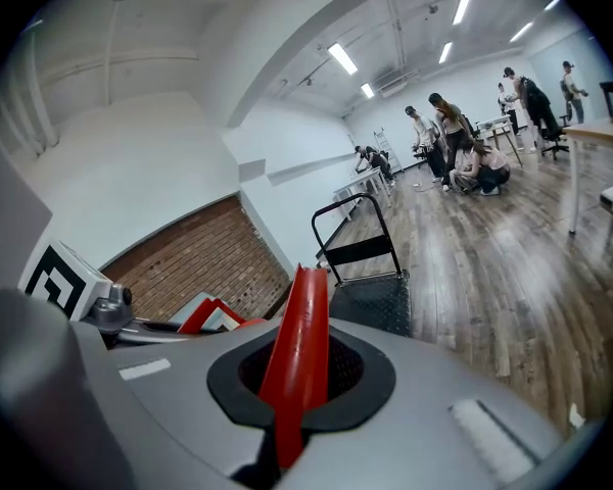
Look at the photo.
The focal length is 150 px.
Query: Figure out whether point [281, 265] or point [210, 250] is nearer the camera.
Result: Point [210, 250].
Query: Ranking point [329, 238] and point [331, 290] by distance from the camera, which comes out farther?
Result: Point [329, 238].
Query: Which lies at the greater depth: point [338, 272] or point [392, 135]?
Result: Point [392, 135].
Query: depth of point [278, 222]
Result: 1.75 m.
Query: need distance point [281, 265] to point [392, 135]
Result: 5.62 m.
